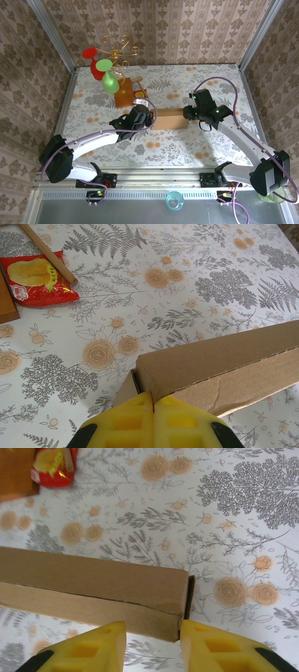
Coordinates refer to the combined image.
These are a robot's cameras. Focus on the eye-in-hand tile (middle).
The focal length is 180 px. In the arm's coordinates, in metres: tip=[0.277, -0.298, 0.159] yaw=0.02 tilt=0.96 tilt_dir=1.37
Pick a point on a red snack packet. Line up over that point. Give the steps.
Red snack packet: at (35, 280)
Spot straight below the gripper: (117, 418)
Offset right in the image ≈ -0.123 m
Offset up in the image ≈ 0.159 m
Image right, in the arm's axes = (cos(yaw), sin(yaw)) = (cos(0.02), sin(0.02)) = (1.000, 0.020)
Image up, in the arm's axes = (-sin(yaw), cos(yaw)) = (-0.020, 1.000)
Move = offset right · image right + offset up · image up = -0.123 · (1.000, 0.020) + 0.159 · (-0.020, 1.000) = (-0.126, 0.157) m
New position = tip + move = (0.277, -0.298) + (-0.126, 0.157) = (0.151, -0.141) m
Length of the move = √((-0.126)² + 0.157²) = 0.201 m
Lined up already (within 0.02 m)? 0.201 ≥ 0.02, so no
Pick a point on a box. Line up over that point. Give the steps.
Box: at (210, 359)
Spot straight below the gripper: (117, 418)
Offset right in the image ≈ 0.035 m
Offset up in the image ≈ 0.025 m
Image right, in the arm's axes = (cos(yaw), sin(yaw)) = (cos(0.02), sin(0.02)) = (1.000, 0.020)
Image up, in the arm's axes = (-sin(yaw), cos(yaw)) = (-0.020, 1.000)
Move = offset right · image right + offset up · image up = 0.035 · (1.000, 0.020) + 0.025 · (-0.020, 1.000) = (0.035, 0.026) m
New position = tip + move = (0.277, -0.298) + (0.035, 0.026) = (0.312, -0.272) m
Length of the move = √(0.035² + 0.026²) = 0.044 m
Lined up already (within 0.02 m)? 0.044 ≥ 0.02, so no
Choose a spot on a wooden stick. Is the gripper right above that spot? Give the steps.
Wooden stick: at (49, 254)
Spot straight below the gripper: (117, 418)
Offset right in the image ≈ -0.119 m
Offset up in the image ≈ 0.212 m
Image right, in the arm's axes = (cos(yaw), sin(yaw)) = (cos(0.02), sin(0.02)) = (1.000, 0.020)
Image up, in the arm's axes = (-sin(yaw), cos(yaw)) = (-0.020, 1.000)
Move = offset right · image right + offset up · image up = -0.119 · (1.000, 0.020) + 0.212 · (-0.020, 1.000) = (-0.123, 0.210) m
New position = tip + move = (0.277, -0.298) + (-0.123, 0.210) = (0.154, -0.088) m
Length of the move = √((-0.123)² + 0.210²) = 0.243 m
Lined up (within 0.02 m)? 0.243 ≥ 0.02, so no
